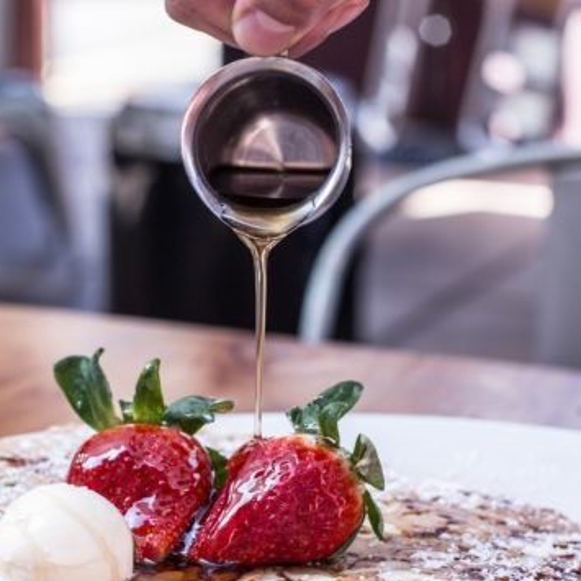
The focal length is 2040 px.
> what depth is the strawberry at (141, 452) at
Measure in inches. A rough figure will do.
About 22 inches.
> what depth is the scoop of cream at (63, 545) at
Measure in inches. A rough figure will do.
About 21 inches.
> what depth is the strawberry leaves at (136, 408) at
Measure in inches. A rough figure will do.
About 23 inches.
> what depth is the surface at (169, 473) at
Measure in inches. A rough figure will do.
About 22 inches.
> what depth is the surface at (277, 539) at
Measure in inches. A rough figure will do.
About 22 inches.
